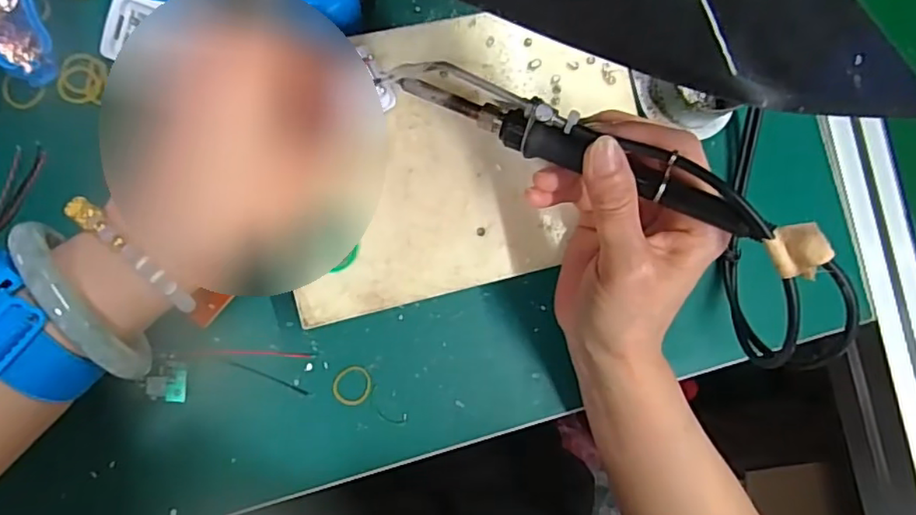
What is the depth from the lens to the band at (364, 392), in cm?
35.5
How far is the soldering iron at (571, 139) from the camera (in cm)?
27.3
